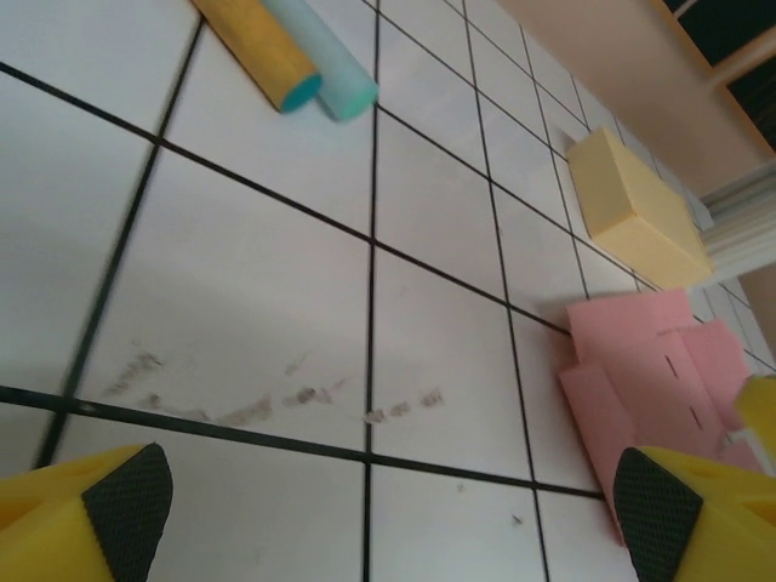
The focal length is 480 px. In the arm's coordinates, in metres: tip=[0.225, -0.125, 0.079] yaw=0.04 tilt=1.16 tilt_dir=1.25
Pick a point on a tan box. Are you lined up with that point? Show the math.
Tan box: at (637, 218)
Spot straight below the gripper: (236, 511)
Error right in the picture ~ 0.277 m
Error up in the picture ~ 0.238 m
Picture right, in the arm's axes = (cos(yaw), sin(yaw)) = (cos(0.04), sin(0.04)) = (0.999, 0.040)
Picture up, in the arm's axes = (-sin(yaw), cos(yaw)) = (-0.040, 0.999)
Move = error right * picture right + error up * picture up = 0.277 * (0.999, 0.040) + 0.238 * (-0.040, 0.999) = (0.267, 0.249) m
Goal = tip + move = (0.225, -0.125) + (0.267, 0.249) = (0.492, 0.124) m
Distance to move = sqrt(0.267**2 + 0.249**2) = 0.365 m
Lined up (within 0.02 m)? 0.365 >= 0.02, so no
